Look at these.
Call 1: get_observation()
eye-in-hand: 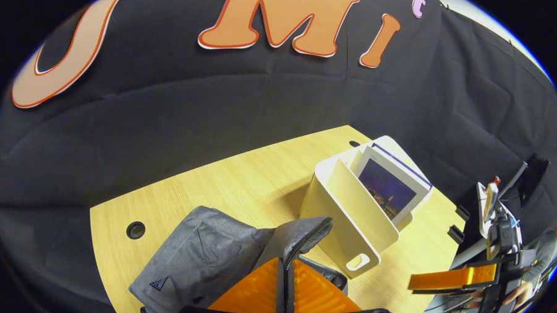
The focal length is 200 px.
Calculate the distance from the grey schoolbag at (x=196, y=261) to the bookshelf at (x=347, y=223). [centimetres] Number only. 32.7
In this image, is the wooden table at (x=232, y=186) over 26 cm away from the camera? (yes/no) yes
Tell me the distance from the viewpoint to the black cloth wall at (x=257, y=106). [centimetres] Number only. 55.1
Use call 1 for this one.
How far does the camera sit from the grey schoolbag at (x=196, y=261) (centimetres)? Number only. 33.7
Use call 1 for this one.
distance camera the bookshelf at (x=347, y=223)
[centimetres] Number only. 34.1
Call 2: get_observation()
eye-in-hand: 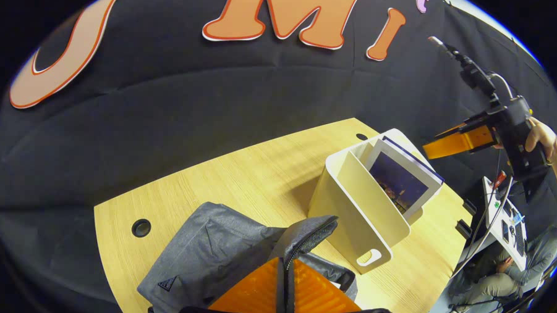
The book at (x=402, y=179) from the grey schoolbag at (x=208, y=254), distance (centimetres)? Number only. 45.0
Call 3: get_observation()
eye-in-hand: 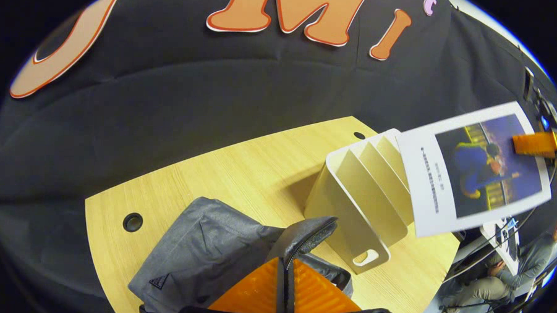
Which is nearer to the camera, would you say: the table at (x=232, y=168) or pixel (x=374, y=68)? table at (x=232, y=168)
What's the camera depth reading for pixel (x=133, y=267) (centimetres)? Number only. 28.3
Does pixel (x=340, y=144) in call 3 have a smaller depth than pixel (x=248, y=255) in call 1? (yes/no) no
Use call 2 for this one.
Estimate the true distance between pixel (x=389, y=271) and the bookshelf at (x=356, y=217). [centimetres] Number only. 23.6
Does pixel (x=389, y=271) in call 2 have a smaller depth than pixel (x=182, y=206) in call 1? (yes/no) yes
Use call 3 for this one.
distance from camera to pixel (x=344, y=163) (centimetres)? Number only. 43.9
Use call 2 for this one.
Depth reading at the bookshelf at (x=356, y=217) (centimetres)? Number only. 33.7
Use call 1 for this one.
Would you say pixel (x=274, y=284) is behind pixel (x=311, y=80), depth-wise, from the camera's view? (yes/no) no
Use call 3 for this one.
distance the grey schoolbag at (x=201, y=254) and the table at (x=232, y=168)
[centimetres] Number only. 30.5
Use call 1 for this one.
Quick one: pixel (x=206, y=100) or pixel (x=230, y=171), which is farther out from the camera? pixel (x=230, y=171)
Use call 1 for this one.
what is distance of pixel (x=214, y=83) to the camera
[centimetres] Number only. 40.8
